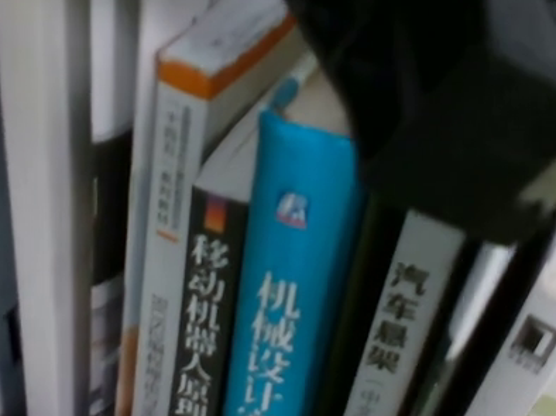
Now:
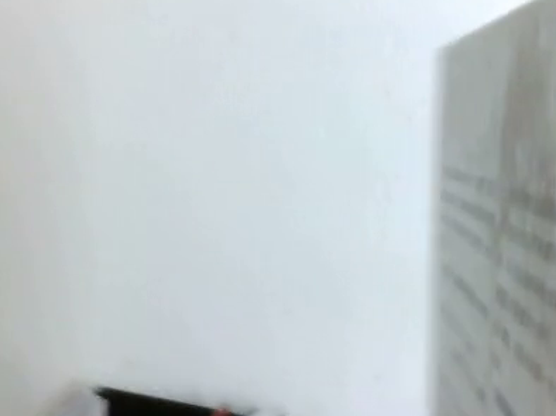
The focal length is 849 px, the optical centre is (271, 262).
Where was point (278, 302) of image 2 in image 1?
out of view
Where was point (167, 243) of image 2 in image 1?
out of view
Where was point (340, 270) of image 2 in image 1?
out of view
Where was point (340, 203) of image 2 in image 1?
out of view
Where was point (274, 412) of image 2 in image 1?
out of view
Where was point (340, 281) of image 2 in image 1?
out of view
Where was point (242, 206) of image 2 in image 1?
out of view
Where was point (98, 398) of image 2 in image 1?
out of view
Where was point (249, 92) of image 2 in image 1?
out of view
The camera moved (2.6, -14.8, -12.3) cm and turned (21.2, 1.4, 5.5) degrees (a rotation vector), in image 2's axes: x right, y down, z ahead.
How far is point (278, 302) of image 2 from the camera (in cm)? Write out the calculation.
In image 1: out of view, so can't triangulate
Estimated depth ≈ 47.7 cm
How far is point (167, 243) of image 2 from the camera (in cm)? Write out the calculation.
In image 1: out of view, so can't triangulate
Estimated depth ≈ 48.9 cm
